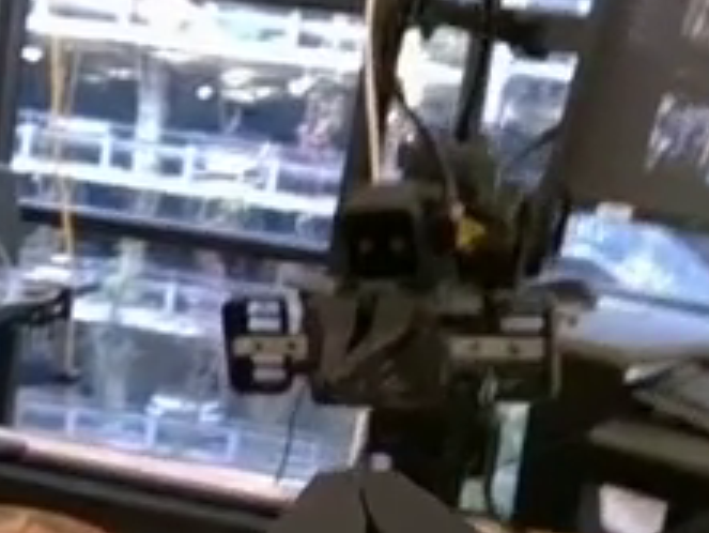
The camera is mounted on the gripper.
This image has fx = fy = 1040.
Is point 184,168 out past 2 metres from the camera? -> Yes
